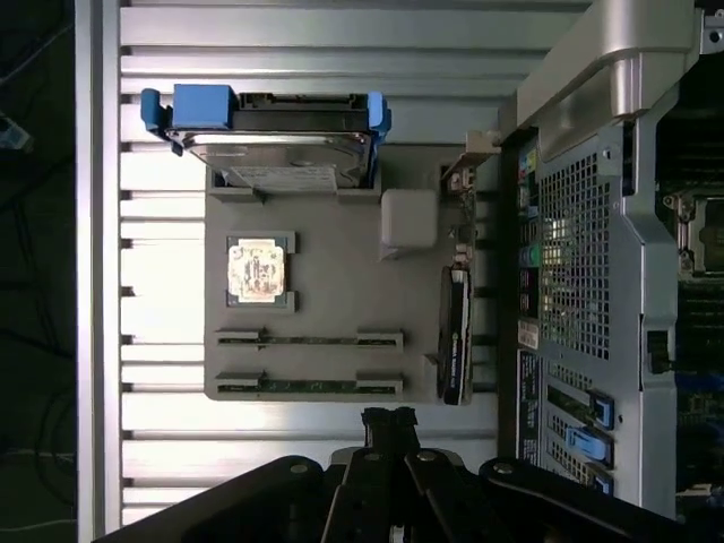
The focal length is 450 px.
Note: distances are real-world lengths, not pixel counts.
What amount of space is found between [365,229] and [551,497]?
284 mm

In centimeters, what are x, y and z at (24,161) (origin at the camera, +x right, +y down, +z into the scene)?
(-88.1, -30.4, 115.3)

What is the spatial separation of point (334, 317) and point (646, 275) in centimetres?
22.1

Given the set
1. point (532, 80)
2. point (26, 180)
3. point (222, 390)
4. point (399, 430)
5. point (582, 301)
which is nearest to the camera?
point (399, 430)

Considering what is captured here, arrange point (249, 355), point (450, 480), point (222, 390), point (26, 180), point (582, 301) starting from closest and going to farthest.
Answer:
point (450, 480) → point (582, 301) → point (222, 390) → point (249, 355) → point (26, 180)

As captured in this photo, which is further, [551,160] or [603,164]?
[551,160]

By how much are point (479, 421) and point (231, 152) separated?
284mm

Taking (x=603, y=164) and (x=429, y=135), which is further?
(x=429, y=135)

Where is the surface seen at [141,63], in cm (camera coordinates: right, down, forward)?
(-18.1, -17.6, 36.4)

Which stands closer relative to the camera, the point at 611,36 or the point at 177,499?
the point at 611,36

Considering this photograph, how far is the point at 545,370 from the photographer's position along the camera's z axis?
325mm

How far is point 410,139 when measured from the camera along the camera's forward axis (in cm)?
36.7

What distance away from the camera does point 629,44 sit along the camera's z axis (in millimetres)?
200

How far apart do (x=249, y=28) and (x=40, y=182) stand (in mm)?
1084

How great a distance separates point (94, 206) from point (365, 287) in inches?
9.30

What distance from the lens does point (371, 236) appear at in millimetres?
358

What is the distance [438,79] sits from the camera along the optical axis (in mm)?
368

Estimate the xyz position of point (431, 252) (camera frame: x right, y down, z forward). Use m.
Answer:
(0.057, -0.019, 0.358)

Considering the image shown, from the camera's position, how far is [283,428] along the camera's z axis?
1.206ft

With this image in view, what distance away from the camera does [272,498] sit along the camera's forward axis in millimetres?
89

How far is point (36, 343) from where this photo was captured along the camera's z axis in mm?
1165

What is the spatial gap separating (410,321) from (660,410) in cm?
18.7

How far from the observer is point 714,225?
34.7 centimetres
